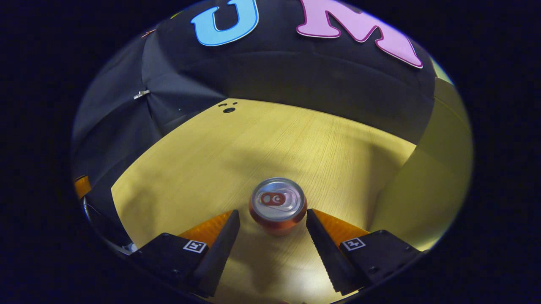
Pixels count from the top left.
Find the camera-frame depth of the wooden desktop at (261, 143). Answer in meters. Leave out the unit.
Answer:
0.359
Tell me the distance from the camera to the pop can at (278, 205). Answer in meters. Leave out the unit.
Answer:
0.118
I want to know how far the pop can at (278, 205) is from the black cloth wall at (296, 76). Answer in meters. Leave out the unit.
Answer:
0.434
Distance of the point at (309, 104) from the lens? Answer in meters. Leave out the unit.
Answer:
0.457
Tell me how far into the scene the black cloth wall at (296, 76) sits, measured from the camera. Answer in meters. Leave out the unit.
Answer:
0.367
